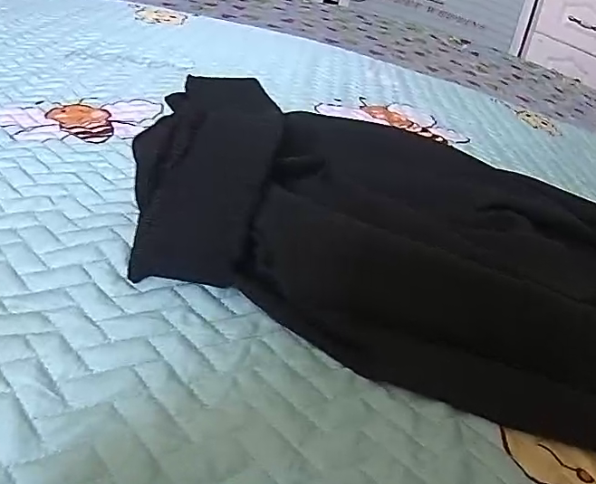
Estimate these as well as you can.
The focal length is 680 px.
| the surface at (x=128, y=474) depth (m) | 0.19 |
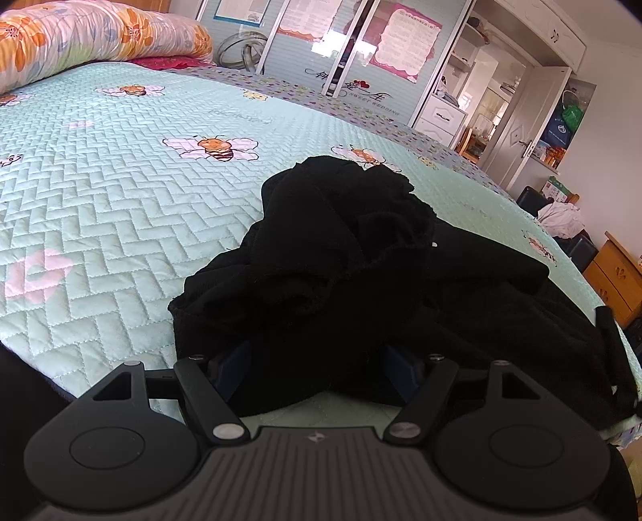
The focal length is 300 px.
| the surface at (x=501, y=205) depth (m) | 0.86 |
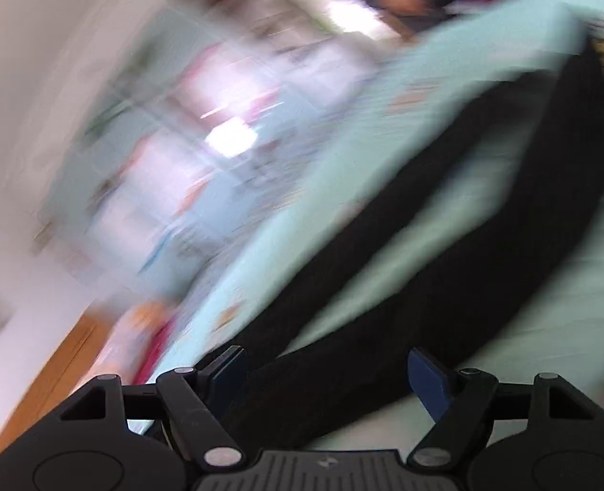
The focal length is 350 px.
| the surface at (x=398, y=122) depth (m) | 0.48 |
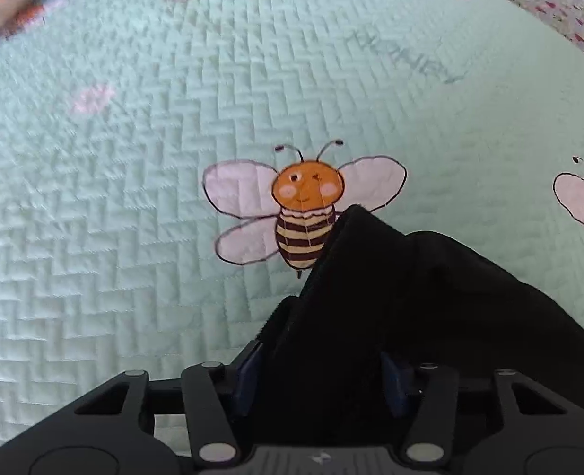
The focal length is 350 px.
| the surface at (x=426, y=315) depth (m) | 0.14 |
